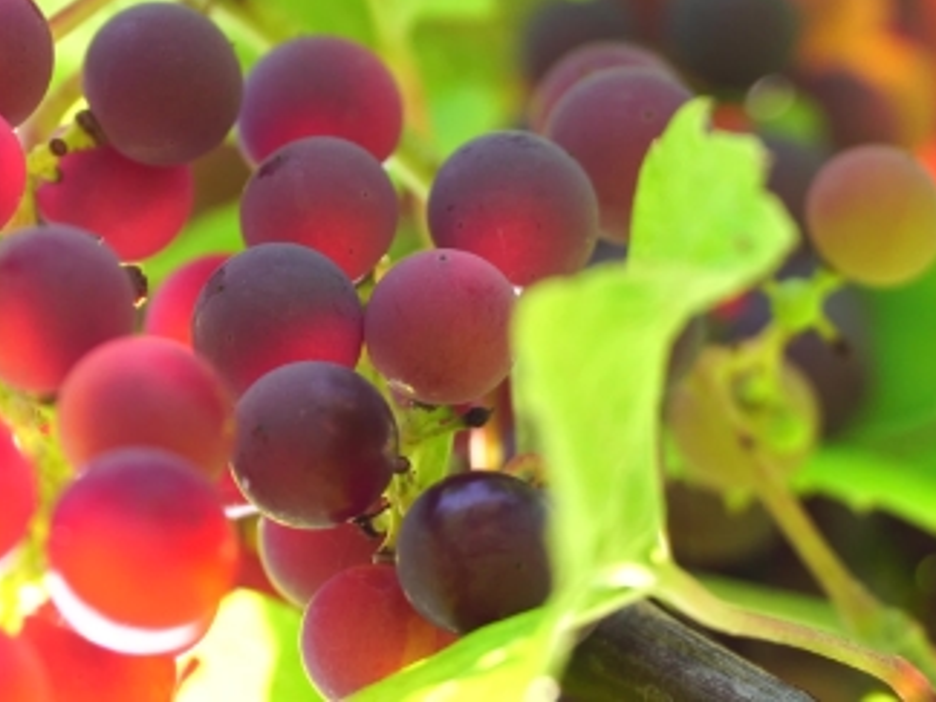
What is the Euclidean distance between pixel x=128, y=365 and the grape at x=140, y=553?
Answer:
0.014 m
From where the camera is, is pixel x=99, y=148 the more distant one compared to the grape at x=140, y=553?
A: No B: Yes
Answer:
B
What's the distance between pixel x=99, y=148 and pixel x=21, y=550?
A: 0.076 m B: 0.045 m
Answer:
B
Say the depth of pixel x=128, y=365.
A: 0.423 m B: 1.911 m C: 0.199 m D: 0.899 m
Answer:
C
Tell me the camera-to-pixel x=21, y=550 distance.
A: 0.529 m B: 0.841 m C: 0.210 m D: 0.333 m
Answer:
C
